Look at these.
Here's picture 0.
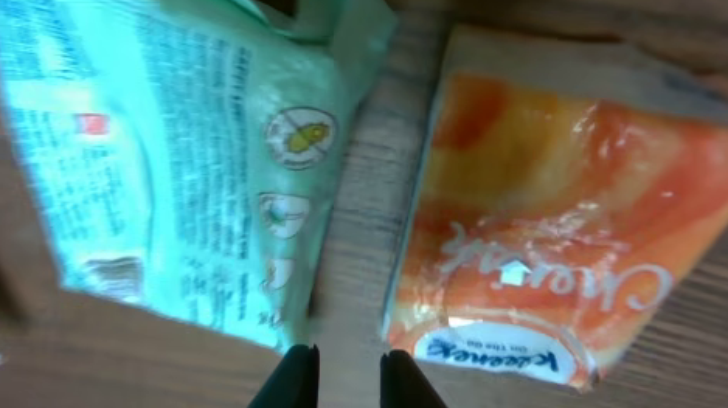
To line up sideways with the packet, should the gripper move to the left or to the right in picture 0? right
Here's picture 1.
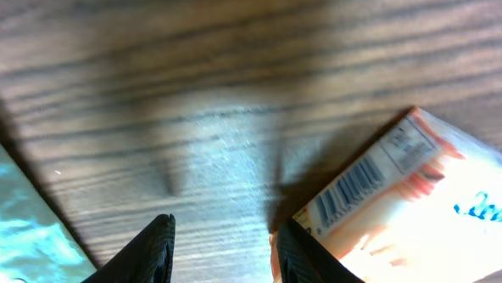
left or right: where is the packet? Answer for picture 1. right
